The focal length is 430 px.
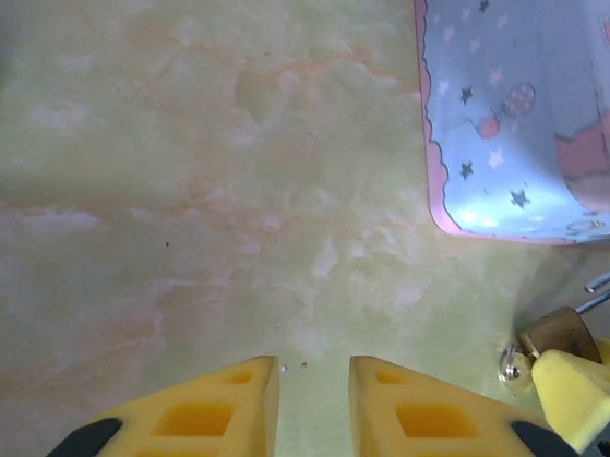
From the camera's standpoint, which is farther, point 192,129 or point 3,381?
point 192,129

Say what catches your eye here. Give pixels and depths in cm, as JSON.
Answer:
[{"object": "bare table", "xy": [179, 175], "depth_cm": 13.7}]

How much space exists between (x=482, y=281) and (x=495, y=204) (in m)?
0.05

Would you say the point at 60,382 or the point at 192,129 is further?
the point at 192,129

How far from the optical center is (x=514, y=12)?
0.488ft

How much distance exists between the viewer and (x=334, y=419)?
0.14 meters

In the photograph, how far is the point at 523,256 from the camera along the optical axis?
0.662 ft

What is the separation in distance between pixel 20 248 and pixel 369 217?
11.4 centimetres

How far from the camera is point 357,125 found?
0.17m

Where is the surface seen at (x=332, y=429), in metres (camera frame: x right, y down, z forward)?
(0.009, 0.067, 0.144)

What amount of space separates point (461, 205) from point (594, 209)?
49 mm

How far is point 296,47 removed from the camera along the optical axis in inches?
6.53

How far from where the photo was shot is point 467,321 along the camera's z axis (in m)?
0.18

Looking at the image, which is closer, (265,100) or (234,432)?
(234,432)

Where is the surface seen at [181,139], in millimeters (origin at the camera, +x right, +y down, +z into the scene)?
(-40, -29, 139)

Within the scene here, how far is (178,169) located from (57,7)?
0.06 metres

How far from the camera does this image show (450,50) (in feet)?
0.58

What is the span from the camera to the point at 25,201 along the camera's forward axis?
117 millimetres
